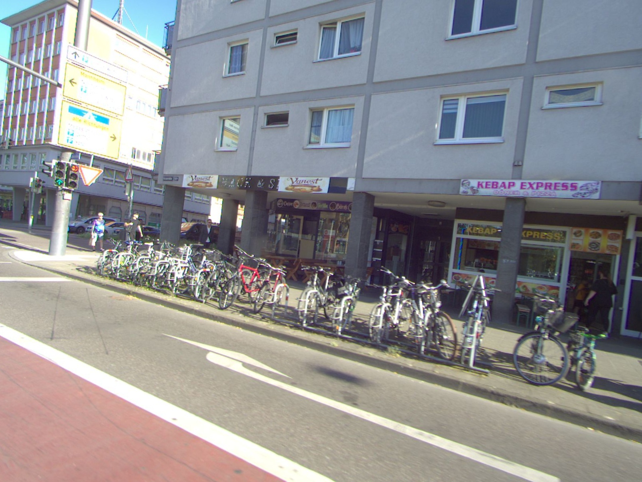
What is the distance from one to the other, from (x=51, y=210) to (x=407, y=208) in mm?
44940

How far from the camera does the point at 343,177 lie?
12.5m

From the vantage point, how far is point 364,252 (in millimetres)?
12496

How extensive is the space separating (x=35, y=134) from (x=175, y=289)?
4503 centimetres

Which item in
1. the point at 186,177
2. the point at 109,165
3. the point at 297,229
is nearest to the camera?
the point at 186,177

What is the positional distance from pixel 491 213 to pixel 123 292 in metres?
10.8

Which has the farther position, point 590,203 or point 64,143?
point 64,143

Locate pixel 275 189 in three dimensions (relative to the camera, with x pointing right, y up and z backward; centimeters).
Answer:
(-160, 173, -1392)

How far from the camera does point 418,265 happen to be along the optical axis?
1748 cm

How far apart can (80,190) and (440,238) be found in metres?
40.6

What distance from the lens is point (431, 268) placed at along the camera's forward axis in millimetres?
19931

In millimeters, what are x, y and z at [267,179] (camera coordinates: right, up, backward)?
(-1936, 2105, -14133)

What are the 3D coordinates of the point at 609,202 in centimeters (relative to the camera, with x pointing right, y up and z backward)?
(667, 85, -943)

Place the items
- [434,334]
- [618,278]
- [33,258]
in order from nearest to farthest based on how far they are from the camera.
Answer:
[434,334], [618,278], [33,258]

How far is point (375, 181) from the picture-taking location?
1202cm

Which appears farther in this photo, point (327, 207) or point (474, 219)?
point (327, 207)

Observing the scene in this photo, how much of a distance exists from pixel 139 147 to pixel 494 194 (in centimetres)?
4782

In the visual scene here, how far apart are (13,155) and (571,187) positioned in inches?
2122

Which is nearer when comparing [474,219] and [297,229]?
[474,219]

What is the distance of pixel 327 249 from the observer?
16174 millimetres

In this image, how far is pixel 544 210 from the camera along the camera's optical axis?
1169 cm

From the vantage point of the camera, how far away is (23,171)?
4225 cm

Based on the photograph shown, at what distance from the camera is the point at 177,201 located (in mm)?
17247
